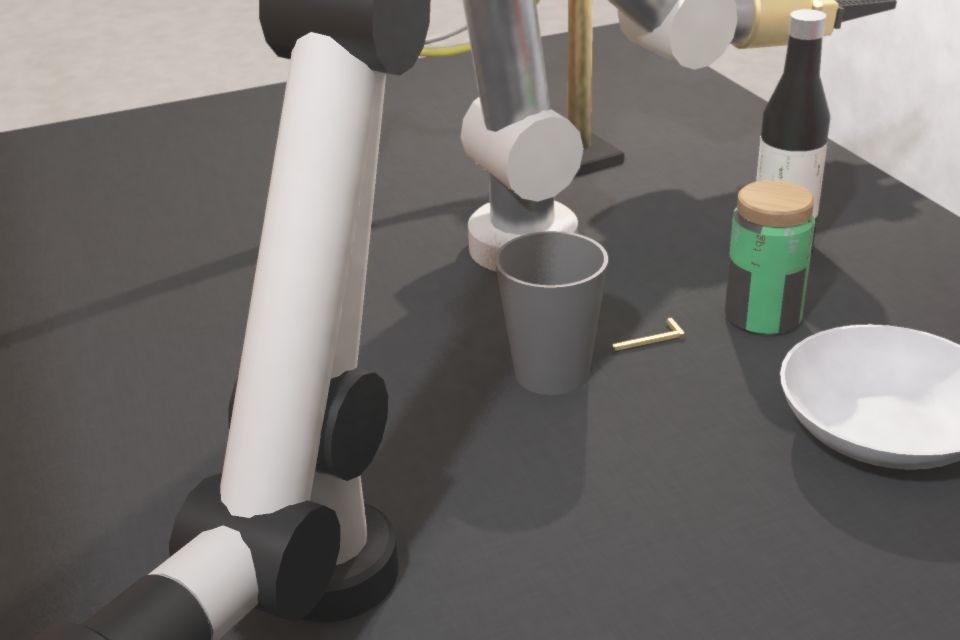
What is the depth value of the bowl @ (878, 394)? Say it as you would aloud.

Thirty-six inches

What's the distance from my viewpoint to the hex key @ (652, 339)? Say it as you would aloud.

Thirty-nine inches

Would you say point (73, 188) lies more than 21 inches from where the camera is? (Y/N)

Y

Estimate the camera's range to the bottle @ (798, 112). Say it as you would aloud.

Forty-one inches

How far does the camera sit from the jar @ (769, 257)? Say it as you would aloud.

Thirty-eight inches

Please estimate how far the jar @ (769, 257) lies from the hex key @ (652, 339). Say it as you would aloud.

Five inches

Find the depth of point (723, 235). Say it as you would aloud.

Forty-six inches

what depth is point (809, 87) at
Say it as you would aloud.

Forty-one inches

